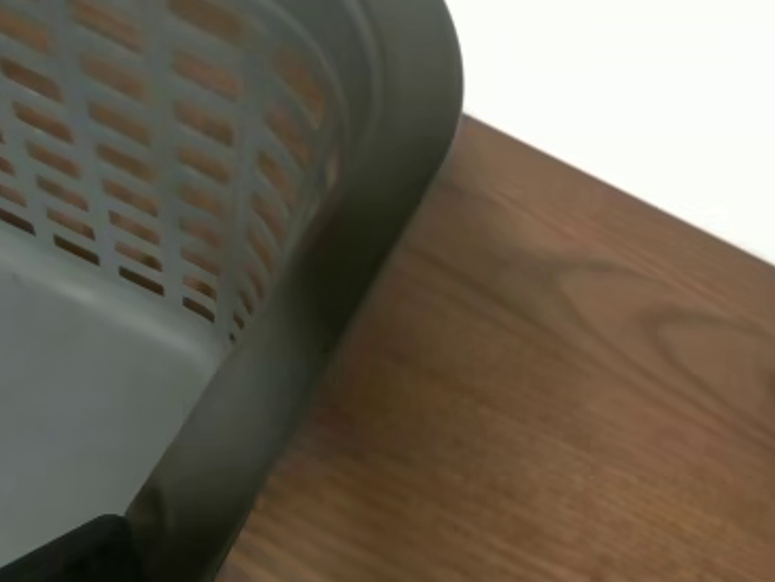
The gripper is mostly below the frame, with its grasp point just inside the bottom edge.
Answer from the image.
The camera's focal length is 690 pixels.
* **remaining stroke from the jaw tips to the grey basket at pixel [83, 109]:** 0.196 m
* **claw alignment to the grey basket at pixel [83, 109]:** left by 0.142 m, up by 0.028 m
